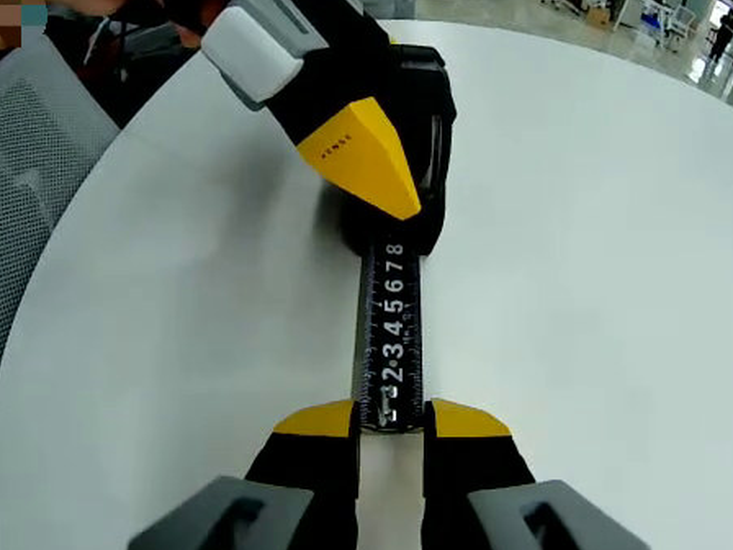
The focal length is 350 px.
**Question:** How wide does the hand have to open to take the tape measure located at (388, 306)? A rough figure will do. Tell me briefly.
**Answer:** Best guess: 0.02m.

